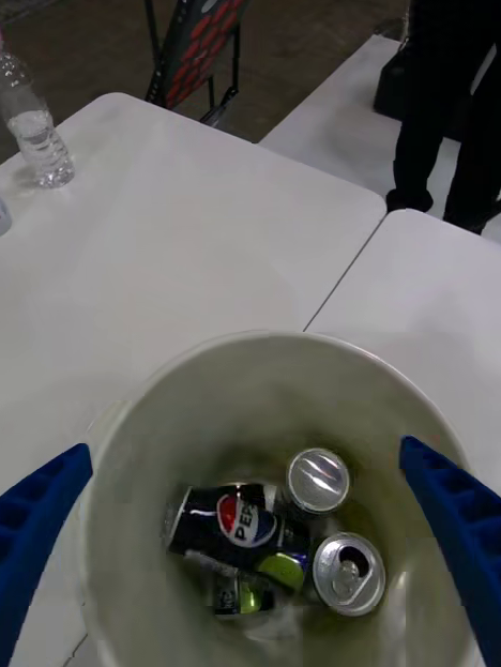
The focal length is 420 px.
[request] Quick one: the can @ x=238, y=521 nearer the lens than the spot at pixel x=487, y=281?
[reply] Yes.
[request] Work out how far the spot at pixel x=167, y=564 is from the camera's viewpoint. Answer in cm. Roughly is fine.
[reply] 29
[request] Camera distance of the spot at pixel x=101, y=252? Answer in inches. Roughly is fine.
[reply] 24
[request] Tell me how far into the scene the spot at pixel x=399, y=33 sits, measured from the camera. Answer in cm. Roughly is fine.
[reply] 249
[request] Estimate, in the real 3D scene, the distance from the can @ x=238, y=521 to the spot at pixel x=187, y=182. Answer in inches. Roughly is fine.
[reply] 21
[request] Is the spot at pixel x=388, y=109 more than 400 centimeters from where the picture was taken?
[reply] No.
